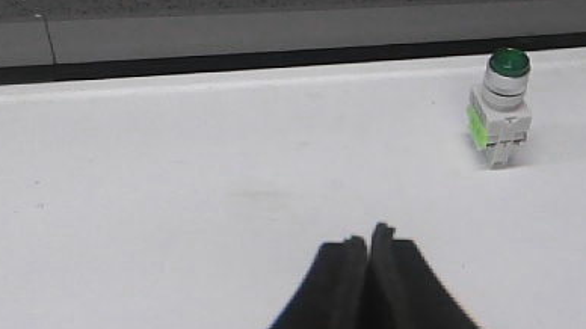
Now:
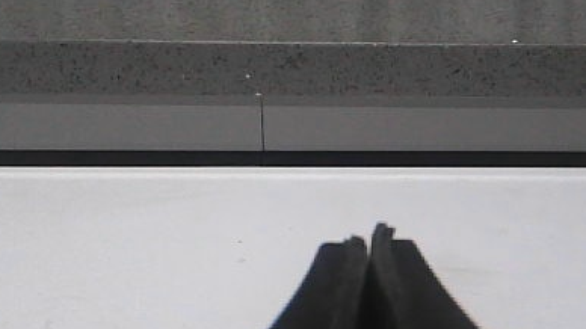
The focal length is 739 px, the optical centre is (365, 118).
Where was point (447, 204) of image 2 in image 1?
[250, 117]
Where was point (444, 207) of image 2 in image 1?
[247, 121]
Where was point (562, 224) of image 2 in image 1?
[356, 131]
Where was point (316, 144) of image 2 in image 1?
[112, 56]
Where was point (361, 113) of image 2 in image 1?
[157, 26]
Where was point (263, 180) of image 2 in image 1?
[58, 100]
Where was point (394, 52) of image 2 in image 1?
out of view
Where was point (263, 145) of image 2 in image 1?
[54, 58]
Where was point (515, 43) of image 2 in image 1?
out of view
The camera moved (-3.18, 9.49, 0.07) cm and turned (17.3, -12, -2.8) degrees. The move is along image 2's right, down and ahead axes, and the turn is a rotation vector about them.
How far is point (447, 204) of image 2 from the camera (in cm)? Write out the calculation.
Same point in image 1: (250, 117)
Lens distortion: small
With the camera's turn undone = (250, 117) rotated by (-17.3, 12, 2.8) degrees = (400, 345)
Disparity in y = 345 - 204 = 141 px
Pixels from centre = 345 - 118 = 227 px
Depth = (focal length * move down - pixels from centre * move ahead) / disparity = (739 * 9.49 - 227 * 0.07) / 141 = (7013.11 - 15.89) / 141 = 6997.22 / 141 = 49.6 cm
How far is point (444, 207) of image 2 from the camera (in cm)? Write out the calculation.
Same point in image 1: (247, 121)
Lens distortion: small
With the camera's turn undone = (247, 121) rotated by (-17.3, 12, 2.8) degrees = (396, 349)
Disparity in y = 349 - 207 = 142 px
Pixels from centre = 349 - 118 = 231 px
Depth = (focal length * move down - pixels from centre * move ahead) / disparity = (739 * 9.49 - 231 * 0.07) / 142 = (7013.11 - 16.17) / 142 = 6996.94 / 142 = 49.3 cm
